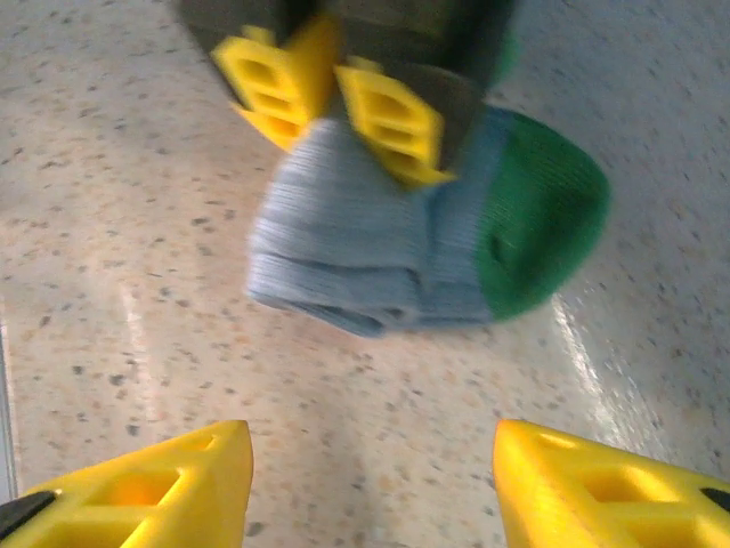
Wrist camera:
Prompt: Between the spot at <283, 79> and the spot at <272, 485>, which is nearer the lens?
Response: spot at <283, 79>

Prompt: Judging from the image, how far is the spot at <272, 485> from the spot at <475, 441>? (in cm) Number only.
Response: 6.4

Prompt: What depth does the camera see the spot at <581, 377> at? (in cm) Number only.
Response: 14.8

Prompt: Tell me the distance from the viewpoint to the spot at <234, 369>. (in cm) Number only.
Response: 14.3

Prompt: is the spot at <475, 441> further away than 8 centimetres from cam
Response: yes

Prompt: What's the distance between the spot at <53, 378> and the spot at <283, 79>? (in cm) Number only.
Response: 11.8

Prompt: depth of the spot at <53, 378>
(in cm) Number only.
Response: 13.9

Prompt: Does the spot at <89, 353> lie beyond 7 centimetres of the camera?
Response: yes

